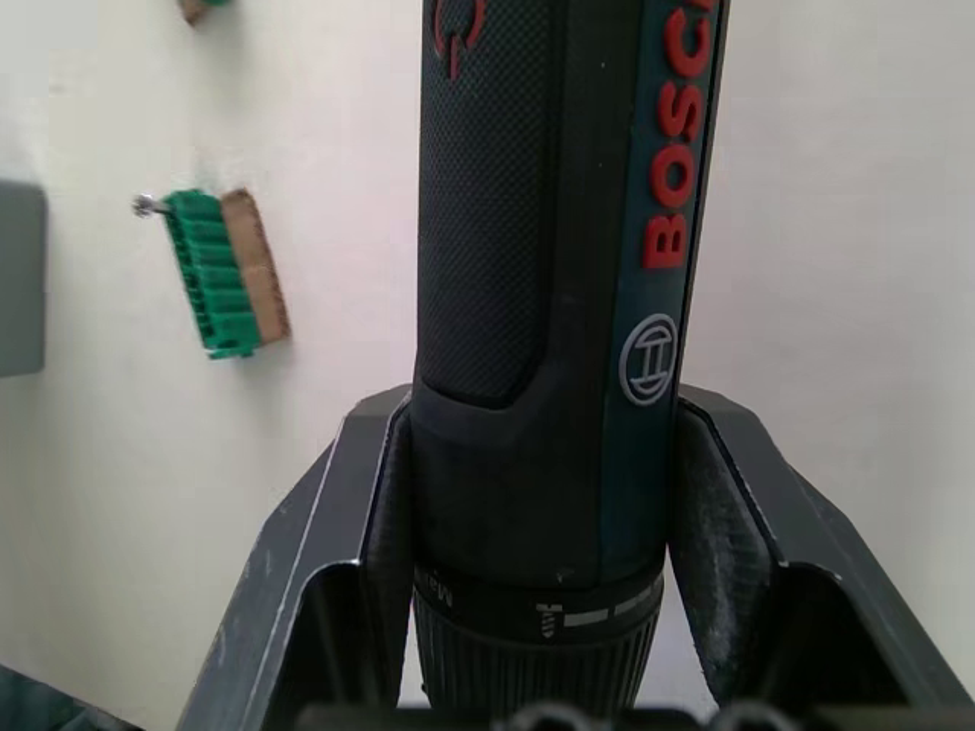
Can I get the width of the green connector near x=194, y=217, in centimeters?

1.4 cm

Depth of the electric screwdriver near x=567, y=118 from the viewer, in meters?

0.061 m

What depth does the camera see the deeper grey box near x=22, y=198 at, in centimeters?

20.4 cm

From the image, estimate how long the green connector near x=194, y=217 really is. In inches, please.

1.8 in

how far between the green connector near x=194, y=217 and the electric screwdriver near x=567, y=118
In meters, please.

0.135 m

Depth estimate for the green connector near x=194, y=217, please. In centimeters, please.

16.1 cm

